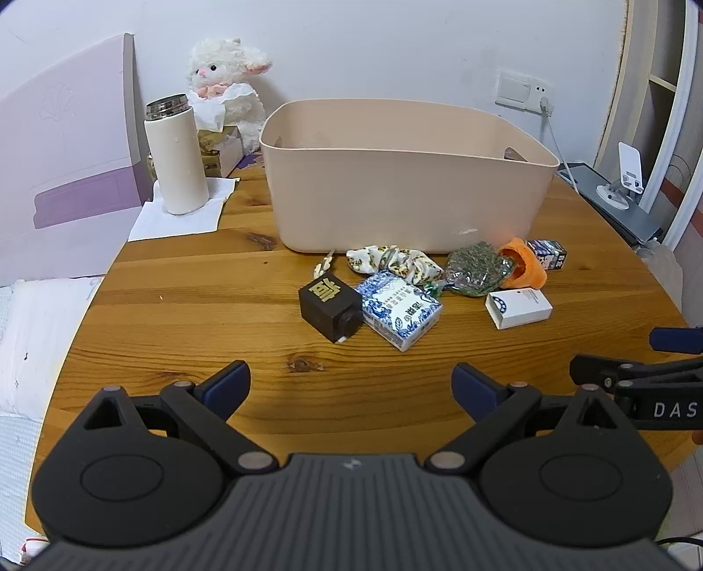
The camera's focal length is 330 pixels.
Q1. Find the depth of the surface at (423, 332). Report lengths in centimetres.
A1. 25.3 cm.

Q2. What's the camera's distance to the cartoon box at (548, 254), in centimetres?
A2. 31.2 cm.

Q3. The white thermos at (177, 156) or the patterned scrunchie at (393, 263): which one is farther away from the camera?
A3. The white thermos.

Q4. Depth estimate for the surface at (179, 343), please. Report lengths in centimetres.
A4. 24.5 cm.

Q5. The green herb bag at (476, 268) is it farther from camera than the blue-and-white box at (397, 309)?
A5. Yes.

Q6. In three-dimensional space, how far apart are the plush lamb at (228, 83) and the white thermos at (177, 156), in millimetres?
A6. 228 mm.

